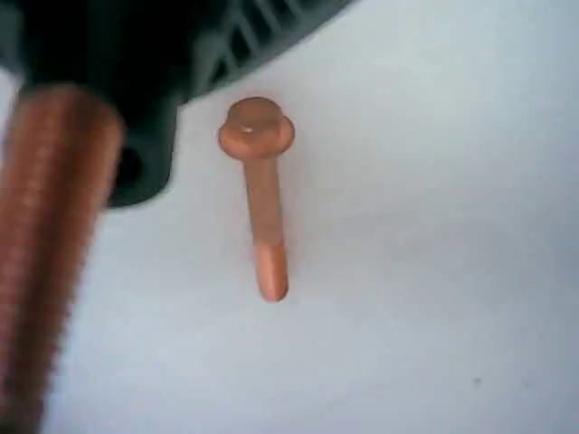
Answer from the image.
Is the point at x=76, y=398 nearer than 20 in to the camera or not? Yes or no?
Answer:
yes
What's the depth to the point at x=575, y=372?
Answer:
8.2 in
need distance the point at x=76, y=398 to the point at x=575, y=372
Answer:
10.0 in
